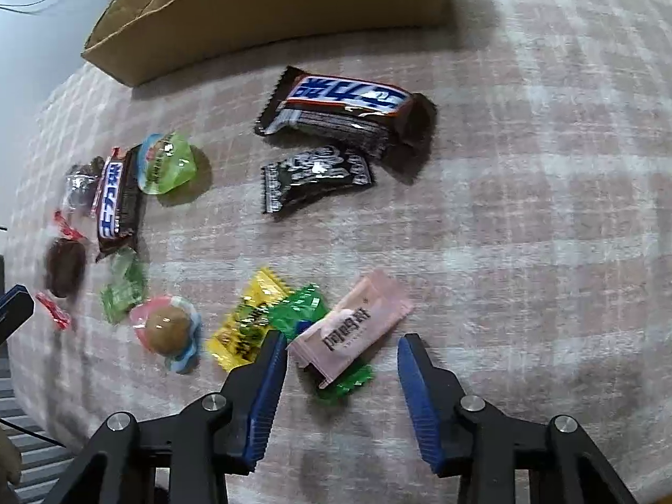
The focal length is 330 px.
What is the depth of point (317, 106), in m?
0.131
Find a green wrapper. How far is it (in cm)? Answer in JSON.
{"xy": [126, 287], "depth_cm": 16.8}
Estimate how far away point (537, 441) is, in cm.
6.2
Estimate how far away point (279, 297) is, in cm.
13.8
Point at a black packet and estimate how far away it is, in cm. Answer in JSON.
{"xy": [308, 175], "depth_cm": 13.8}
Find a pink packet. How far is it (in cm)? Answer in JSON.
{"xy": [376, 304], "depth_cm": 12.7}
